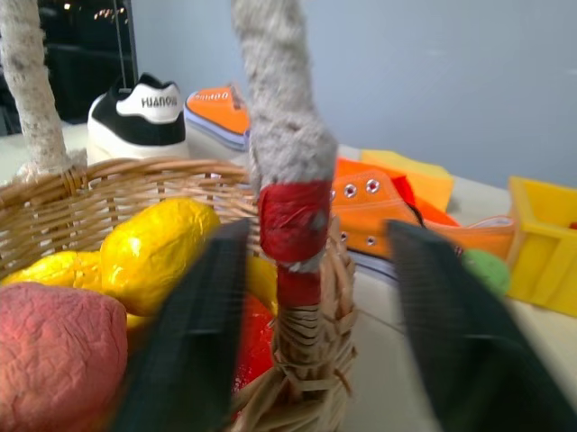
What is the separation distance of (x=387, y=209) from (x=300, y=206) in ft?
0.717

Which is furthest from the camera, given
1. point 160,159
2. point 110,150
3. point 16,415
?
point 110,150

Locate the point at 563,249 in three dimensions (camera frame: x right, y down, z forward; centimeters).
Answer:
(21.6, 2.7, 27.2)

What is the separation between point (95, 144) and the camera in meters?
0.456

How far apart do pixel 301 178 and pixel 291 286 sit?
0.095 ft

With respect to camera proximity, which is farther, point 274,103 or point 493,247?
point 493,247

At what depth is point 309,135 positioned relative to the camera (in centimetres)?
7.8

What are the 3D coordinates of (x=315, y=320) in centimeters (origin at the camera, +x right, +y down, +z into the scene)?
(0.9, 2.9, 9.7)

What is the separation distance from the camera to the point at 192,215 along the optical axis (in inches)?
7.42

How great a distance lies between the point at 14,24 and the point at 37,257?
12.6 cm

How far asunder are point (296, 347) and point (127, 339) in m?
0.082

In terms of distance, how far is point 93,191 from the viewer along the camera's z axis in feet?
0.747

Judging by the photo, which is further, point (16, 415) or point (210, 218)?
point (210, 218)

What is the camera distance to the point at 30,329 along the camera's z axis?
11.5 centimetres

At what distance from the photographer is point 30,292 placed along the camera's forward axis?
129 mm

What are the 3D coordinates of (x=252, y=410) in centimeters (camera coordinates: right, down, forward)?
(-0.8, 5.1, 9.2)

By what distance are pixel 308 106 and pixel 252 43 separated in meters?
0.018

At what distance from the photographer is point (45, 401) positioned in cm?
11.0

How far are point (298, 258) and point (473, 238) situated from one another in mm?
258

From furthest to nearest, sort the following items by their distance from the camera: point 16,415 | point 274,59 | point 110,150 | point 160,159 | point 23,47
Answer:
point 110,150, point 160,159, point 23,47, point 16,415, point 274,59

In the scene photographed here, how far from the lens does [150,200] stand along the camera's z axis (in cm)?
24.6

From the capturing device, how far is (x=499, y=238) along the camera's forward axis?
0.960 ft

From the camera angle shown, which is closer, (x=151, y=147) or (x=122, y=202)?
(x=122, y=202)
